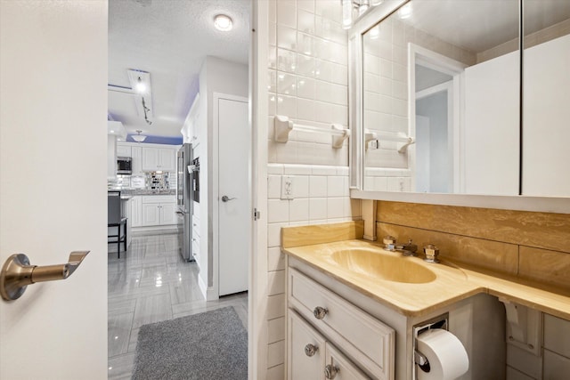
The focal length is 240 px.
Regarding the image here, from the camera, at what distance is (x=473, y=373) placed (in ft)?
2.50

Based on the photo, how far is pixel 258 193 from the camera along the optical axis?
117 centimetres

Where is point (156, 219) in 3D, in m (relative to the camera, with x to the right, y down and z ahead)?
(-3.45, 0.79, 6.44)

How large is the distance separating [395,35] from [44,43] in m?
1.42

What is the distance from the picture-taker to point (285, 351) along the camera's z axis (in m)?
1.21

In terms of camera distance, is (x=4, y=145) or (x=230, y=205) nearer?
(x=4, y=145)

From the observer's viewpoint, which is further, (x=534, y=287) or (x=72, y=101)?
(x=534, y=287)

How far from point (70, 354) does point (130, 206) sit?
581cm

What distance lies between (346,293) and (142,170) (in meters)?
7.35

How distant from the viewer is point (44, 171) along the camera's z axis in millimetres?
477

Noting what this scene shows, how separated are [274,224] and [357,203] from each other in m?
0.56

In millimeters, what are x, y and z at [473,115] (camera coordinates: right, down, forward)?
(731, -290, 933)

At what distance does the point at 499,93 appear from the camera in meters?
0.86

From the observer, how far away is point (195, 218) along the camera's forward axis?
3.39m

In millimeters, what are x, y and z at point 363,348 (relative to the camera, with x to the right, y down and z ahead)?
(240, 482, 730)

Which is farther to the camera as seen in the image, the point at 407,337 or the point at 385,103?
the point at 385,103

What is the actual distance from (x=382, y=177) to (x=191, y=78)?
115 inches

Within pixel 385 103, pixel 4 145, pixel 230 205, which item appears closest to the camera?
pixel 4 145

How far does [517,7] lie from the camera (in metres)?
0.81

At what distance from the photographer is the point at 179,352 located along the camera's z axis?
1.68 metres

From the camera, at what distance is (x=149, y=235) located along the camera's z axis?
18.7ft

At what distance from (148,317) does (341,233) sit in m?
1.94

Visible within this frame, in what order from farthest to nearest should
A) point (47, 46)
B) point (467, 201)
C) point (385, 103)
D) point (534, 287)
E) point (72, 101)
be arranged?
1. point (385, 103)
2. point (467, 201)
3. point (534, 287)
4. point (72, 101)
5. point (47, 46)
